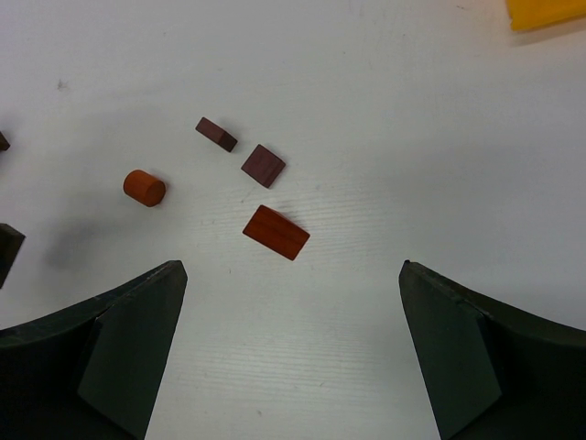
The reddish cylinder seen at <145, 188> gets reached by a sideways scan starting at the image centre if the scan goes which way, right or left? Answer in JSON.
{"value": "left"}
Would the reddish cylinder seen at <145, 188> sit on the right once the photo is rotated through 180 degrees? Answer in JSON.
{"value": "yes"}
